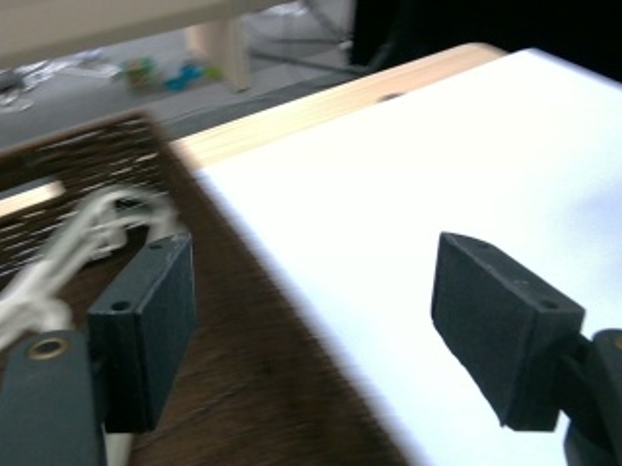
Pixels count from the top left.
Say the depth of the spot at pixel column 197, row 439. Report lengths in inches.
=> 10.3 inches
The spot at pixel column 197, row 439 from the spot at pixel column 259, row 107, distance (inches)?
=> 66.5 inches
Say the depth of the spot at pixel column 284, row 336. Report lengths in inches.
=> 9.1 inches
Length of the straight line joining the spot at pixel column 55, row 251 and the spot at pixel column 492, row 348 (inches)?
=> 11.8 inches
